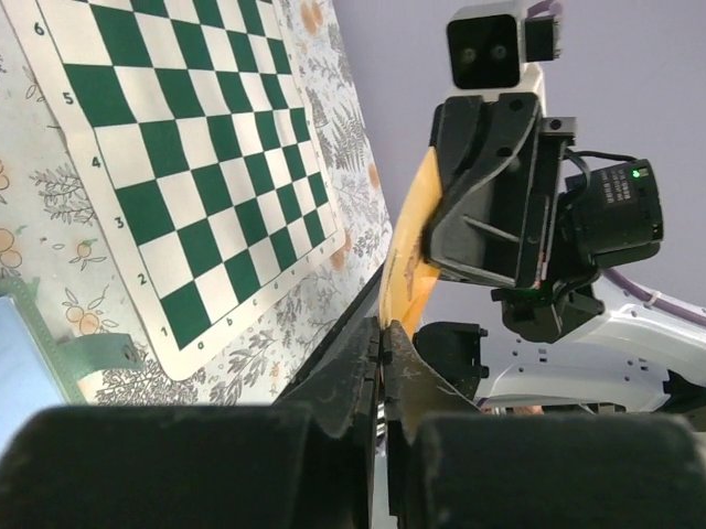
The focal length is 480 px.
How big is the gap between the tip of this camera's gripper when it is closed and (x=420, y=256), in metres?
0.046

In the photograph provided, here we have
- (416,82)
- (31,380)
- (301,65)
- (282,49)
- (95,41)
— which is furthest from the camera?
(416,82)

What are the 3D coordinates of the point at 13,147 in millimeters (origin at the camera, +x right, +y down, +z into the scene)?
(-170, -59, 250)

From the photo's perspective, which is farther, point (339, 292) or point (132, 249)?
point (339, 292)

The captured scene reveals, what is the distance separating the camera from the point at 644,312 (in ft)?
1.237

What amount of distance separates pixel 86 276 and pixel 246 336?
0.146m

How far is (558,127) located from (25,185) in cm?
28.0

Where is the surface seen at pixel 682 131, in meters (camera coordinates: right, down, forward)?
(0.462, -0.187, 0.630)

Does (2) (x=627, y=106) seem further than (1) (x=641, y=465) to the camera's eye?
Yes

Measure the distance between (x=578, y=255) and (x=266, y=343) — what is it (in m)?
0.265

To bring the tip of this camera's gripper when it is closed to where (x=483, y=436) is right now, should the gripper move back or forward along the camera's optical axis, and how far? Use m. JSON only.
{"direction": "back", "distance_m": 0.117}

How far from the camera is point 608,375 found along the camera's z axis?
1.511 ft

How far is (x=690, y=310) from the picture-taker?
393 millimetres

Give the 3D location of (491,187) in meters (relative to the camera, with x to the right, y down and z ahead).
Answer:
(0.070, -0.039, 0.235)

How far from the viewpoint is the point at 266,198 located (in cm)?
45.5

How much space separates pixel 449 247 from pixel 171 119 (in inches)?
9.92

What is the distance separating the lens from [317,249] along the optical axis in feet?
1.750

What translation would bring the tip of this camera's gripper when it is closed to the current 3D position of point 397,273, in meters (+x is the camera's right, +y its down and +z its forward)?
(0.007, -0.017, 0.011)

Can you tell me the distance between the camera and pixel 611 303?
1.205 feet

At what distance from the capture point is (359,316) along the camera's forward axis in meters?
0.612

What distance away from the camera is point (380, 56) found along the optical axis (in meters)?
0.723

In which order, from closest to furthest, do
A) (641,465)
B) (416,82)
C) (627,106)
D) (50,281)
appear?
(641,465), (50,281), (627,106), (416,82)

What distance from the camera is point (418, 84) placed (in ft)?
2.374

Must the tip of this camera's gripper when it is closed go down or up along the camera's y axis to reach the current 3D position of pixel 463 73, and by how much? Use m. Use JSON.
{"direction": "up", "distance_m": 0.134}

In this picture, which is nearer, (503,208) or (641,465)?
(641,465)

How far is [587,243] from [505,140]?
11.9 centimetres

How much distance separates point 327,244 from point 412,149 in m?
0.287
